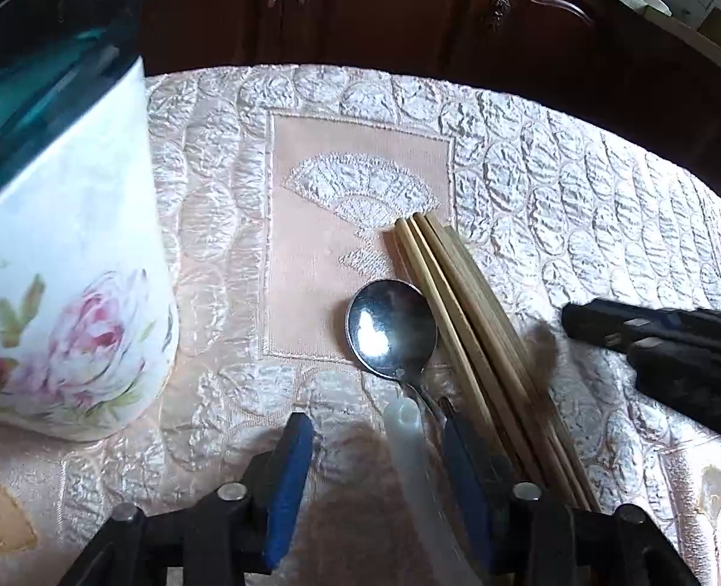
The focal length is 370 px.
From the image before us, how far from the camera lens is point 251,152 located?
0.179 m

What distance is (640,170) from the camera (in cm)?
22.5

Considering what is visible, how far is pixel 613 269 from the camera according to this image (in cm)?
20.3

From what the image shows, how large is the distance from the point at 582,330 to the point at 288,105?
0.188 metres

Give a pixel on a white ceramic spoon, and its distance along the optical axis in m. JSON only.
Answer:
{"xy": [414, 457], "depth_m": 0.126}

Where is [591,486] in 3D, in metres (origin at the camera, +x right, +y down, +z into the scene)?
(0.096, 0.078, 0.116)

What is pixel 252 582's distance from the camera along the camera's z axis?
0.090 metres

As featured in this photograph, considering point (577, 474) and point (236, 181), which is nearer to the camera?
point (577, 474)

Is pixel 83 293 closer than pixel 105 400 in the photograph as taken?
Yes

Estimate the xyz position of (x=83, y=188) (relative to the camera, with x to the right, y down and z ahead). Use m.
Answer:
(-0.053, -0.022, 0.054)

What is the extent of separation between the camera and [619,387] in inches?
6.15

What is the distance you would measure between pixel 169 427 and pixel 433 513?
4.07 inches

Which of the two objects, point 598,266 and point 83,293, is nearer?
point 83,293

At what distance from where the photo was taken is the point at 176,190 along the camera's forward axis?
170 mm

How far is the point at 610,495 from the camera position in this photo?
0.395ft

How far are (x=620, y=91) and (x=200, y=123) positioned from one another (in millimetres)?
970

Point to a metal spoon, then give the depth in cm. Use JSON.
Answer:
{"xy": [390, 328], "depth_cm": 15.3}

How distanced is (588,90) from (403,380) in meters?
0.996

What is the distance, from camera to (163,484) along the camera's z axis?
10.6 cm
